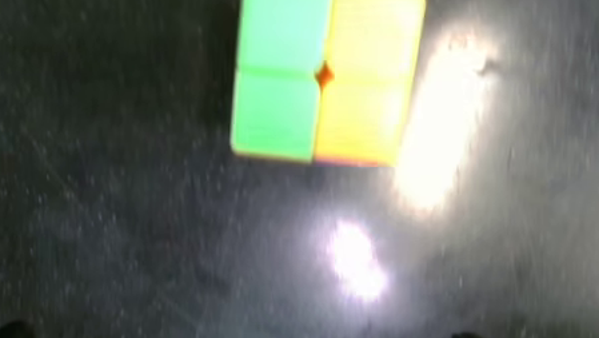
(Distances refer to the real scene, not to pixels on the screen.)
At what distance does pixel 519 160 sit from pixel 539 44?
4.6 centimetres

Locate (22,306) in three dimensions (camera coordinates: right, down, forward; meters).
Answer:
(-0.139, 0.069, 0.200)

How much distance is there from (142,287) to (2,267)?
0.071m

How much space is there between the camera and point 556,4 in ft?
0.598

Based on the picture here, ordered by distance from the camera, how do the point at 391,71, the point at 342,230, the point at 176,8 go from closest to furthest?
the point at 391,71 → the point at 176,8 → the point at 342,230

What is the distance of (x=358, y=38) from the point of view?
0.133 meters

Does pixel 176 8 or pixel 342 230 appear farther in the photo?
pixel 342 230

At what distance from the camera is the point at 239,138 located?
0.138 metres

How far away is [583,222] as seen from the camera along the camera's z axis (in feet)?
0.656

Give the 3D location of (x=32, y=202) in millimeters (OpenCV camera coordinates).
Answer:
(-124, 15, 189)

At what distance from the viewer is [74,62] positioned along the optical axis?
7.01 inches

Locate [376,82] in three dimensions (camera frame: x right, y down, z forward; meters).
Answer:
(0.022, -0.026, 0.136)

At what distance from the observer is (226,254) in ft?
0.648

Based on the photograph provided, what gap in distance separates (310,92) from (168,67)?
7.6 cm

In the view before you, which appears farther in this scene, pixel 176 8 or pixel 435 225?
pixel 435 225

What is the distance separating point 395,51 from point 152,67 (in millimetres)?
101

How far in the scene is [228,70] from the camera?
18.2cm

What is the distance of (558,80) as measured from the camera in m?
0.188

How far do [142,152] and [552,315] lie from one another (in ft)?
0.653

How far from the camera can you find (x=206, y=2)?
0.578 feet

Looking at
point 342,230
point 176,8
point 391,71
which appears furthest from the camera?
point 342,230
